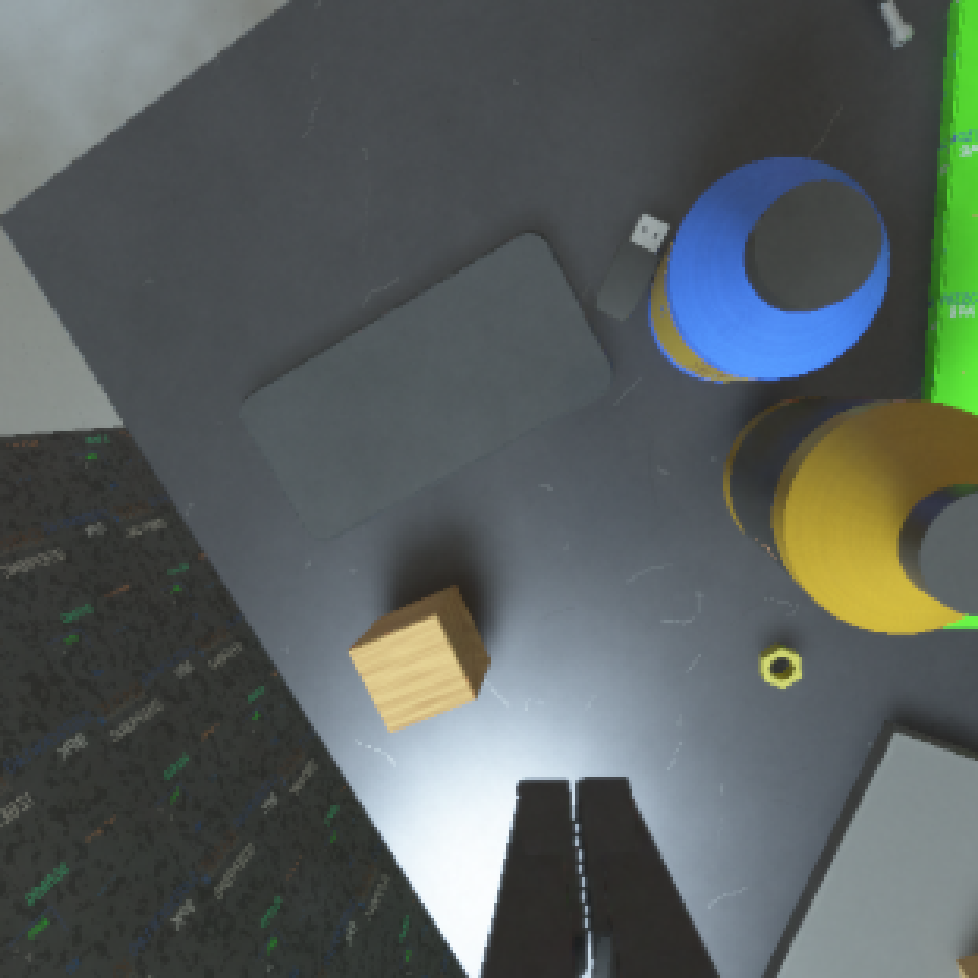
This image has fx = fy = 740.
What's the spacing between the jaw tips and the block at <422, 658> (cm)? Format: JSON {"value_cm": 17.6}
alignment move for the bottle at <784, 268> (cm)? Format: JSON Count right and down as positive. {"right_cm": 5.8, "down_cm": -8.0}
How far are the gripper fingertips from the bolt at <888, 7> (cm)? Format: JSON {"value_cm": 31.2}
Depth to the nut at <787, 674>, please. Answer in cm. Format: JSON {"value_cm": 33.0}
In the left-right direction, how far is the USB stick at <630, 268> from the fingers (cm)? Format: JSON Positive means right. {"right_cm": 4.1}
